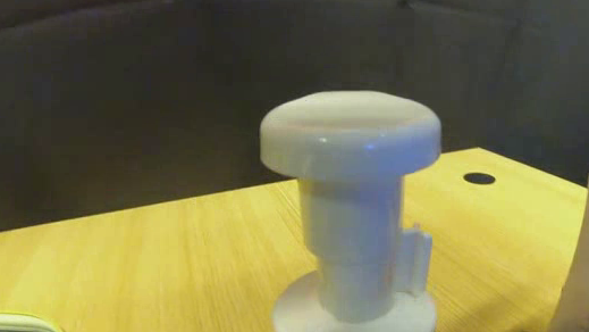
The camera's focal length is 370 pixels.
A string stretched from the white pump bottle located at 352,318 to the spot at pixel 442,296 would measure 24.2 cm.
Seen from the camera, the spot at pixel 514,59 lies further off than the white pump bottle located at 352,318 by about 57.5 cm.
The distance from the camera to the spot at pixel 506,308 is 25.6 cm.
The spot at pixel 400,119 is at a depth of 7.4 cm.
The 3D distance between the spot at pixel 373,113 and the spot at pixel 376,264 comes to 4.1 cm.
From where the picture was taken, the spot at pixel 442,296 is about 28.6 cm away.
